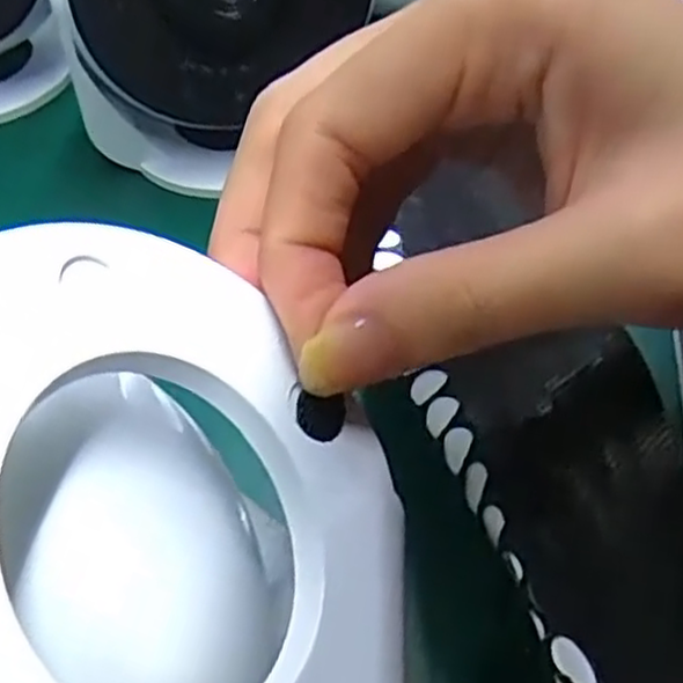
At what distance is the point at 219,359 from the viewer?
122mm

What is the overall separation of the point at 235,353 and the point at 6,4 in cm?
23.6

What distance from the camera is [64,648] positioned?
101 mm

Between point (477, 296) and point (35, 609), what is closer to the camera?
point (35, 609)

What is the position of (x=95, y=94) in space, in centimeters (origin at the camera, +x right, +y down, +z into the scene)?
(-8.5, -8.6, 27.6)

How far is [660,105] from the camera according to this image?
11.8cm

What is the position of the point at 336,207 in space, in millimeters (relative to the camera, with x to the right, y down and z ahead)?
(-1, -21, 127)

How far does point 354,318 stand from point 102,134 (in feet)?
0.657

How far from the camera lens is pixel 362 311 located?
12.4cm

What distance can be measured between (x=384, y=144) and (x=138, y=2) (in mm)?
160

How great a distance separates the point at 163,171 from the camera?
11.71 inches

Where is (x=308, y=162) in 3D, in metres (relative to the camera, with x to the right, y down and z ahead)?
(-0.005, -0.027, 0.125)

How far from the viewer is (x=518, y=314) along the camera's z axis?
0.397ft

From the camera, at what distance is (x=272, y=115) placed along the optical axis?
0.136 m

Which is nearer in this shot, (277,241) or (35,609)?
(35,609)

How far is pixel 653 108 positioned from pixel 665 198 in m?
0.013

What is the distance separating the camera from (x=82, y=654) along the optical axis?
0.103 m

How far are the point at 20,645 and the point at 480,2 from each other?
10.0 centimetres

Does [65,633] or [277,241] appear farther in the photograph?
[277,241]

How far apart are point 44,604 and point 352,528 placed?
45 mm

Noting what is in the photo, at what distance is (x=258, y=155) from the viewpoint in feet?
0.452
